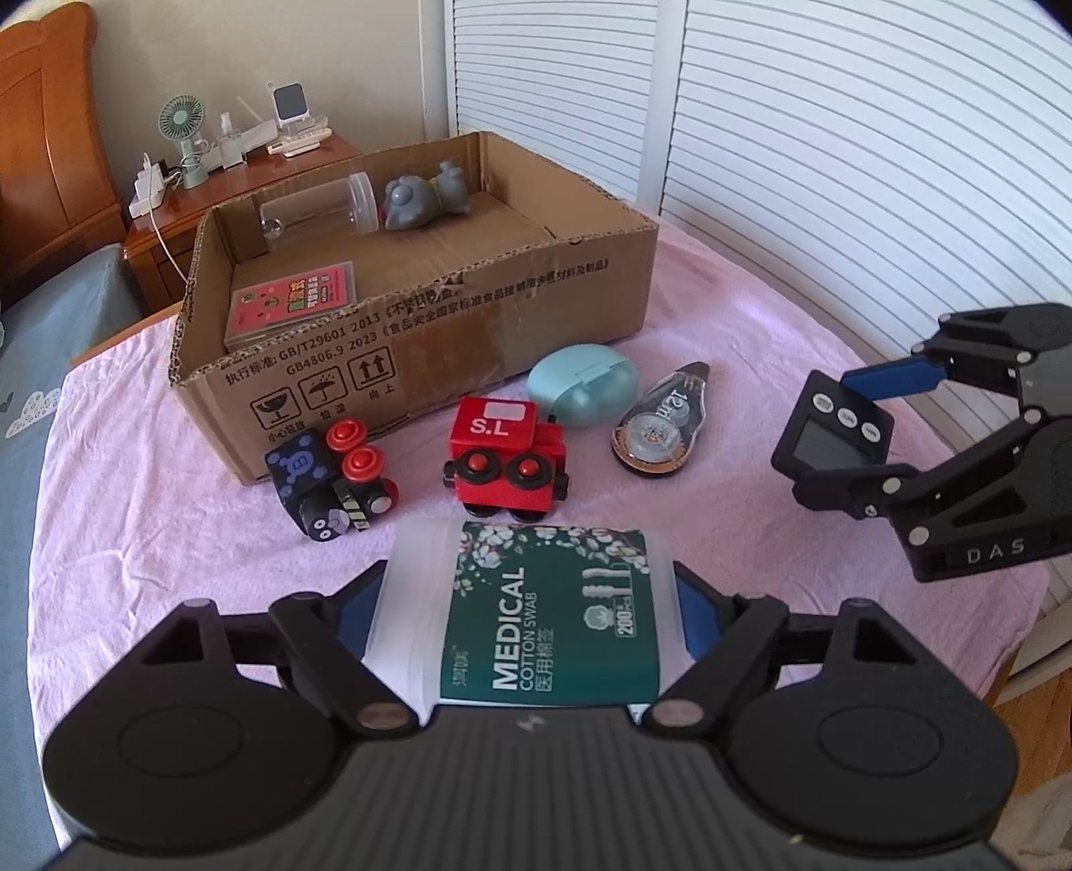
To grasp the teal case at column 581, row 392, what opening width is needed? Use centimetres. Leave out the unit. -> 6
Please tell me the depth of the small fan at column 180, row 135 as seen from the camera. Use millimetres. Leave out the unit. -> 659
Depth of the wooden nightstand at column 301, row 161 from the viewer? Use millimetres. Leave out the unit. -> 755
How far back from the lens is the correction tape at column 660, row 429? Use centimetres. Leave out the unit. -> 24
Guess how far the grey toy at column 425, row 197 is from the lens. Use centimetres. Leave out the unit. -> 34
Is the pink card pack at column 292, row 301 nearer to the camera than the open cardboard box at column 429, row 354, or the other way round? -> open cardboard box
